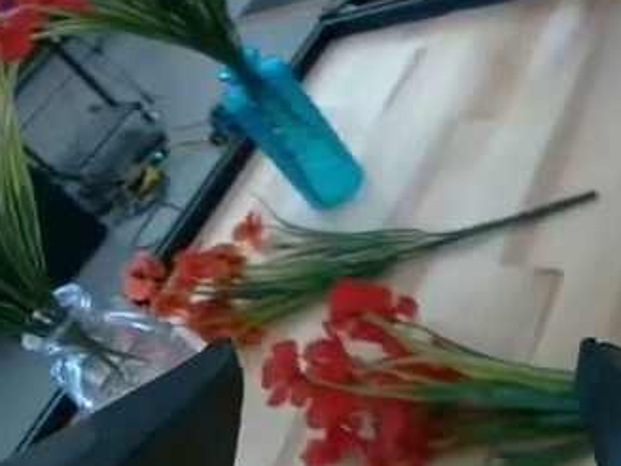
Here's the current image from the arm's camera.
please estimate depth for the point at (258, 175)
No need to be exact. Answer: 59 cm
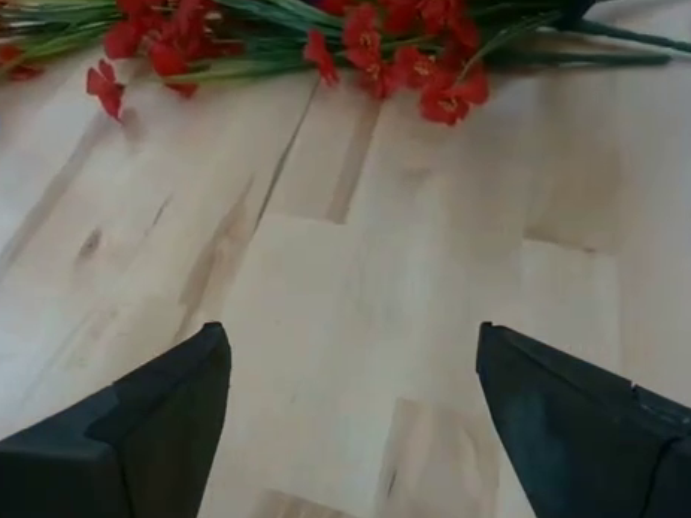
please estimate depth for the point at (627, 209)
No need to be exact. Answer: 25 cm
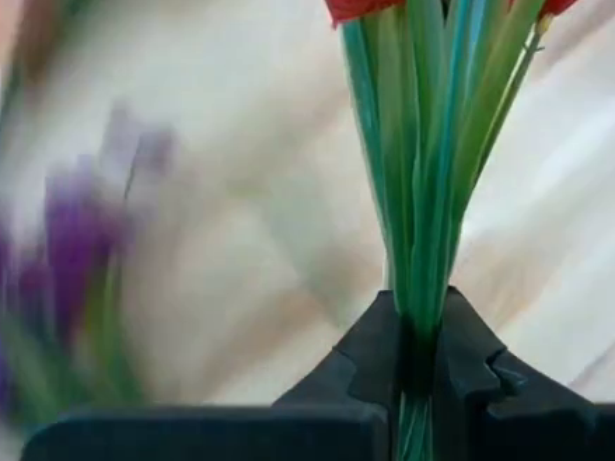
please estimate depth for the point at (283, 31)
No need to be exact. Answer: 25 cm
